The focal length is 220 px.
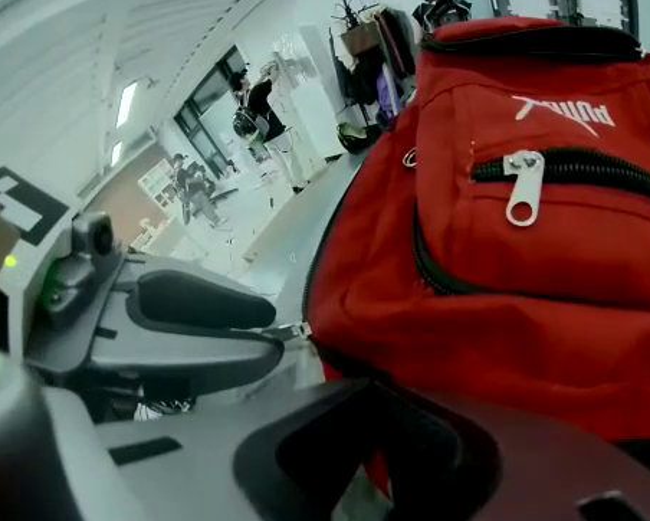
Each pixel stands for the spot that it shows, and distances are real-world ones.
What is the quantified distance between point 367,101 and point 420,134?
250.1cm

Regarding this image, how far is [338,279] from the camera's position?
0.14 m

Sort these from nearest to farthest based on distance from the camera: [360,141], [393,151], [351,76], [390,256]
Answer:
[390,256], [393,151], [351,76], [360,141]

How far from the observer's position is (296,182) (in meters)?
2.75

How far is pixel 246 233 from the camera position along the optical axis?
10.075 feet

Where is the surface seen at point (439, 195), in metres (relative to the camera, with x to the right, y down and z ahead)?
(0.062, -0.038, 0.108)

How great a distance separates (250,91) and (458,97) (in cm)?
264.0

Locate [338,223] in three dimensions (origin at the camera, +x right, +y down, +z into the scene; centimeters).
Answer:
(1.0, -2.9, 17.1)

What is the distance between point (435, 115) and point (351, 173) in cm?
225.9

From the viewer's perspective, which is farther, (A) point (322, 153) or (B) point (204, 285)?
(A) point (322, 153)

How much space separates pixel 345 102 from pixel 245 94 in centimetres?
118.4

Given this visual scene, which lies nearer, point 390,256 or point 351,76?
point 390,256

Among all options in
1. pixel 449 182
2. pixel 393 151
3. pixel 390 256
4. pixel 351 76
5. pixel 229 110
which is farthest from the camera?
pixel 229 110

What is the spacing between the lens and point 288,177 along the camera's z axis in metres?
2.74

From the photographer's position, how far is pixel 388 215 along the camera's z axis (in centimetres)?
15.9

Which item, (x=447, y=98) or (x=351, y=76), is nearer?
(x=447, y=98)

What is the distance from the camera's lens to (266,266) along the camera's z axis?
1757 millimetres

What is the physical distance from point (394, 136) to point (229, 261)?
9.480 ft

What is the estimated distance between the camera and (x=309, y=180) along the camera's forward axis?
2.87m

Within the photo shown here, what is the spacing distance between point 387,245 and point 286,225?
214.1 cm

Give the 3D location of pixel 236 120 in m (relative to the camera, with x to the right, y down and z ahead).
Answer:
(-0.980, -1.457, 2.094)

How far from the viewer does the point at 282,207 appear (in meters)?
2.78

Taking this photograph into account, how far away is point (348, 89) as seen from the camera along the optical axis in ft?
6.76
